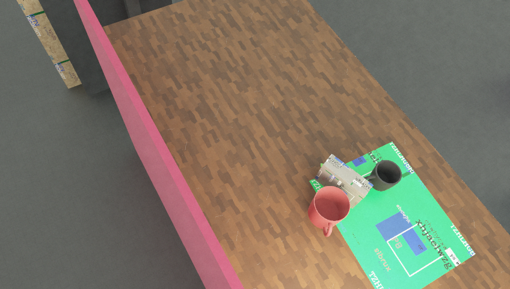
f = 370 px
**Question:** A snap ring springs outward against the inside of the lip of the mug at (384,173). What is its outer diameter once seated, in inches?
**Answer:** 2.7 inches

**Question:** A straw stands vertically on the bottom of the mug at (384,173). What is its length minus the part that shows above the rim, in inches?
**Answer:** 2.6 inches

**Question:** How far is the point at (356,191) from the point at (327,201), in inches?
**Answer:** 4.1 inches

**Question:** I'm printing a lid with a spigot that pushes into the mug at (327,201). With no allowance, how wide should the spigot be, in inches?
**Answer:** 3.6 inches

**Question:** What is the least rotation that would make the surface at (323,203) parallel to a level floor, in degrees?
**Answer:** 0 degrees

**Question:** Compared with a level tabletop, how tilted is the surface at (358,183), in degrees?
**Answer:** 0 degrees

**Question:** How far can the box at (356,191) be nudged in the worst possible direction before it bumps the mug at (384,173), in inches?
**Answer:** 0.9 inches

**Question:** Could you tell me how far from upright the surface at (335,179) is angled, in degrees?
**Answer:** 0 degrees

